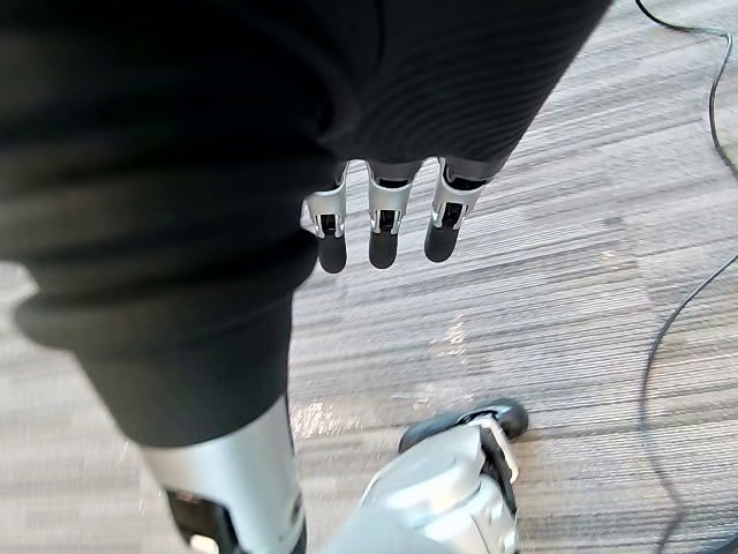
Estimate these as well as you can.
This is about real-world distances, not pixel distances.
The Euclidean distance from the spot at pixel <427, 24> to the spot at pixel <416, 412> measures 56.0 centimetres.
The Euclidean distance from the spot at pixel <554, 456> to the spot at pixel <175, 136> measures 60.7 centimetres.
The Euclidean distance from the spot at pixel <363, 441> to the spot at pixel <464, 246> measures 36.2 centimetres.
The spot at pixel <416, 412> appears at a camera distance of 55.4 centimetres.
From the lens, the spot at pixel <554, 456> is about 50.1 centimetres away.
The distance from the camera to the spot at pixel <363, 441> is 56.8 centimetres.
